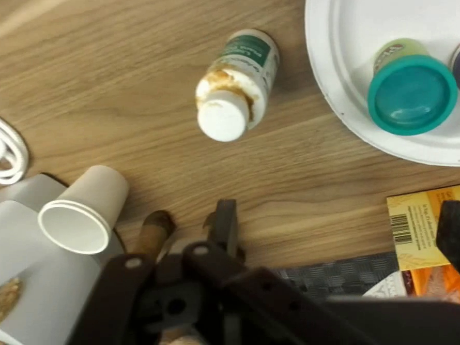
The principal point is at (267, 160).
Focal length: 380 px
Input: What are the camera-frame x, y, z coordinates of the white plant food bottle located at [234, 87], in cm? The axes are x right, y up, z backward.
Output: [-1.8, 4.2, -21.3]
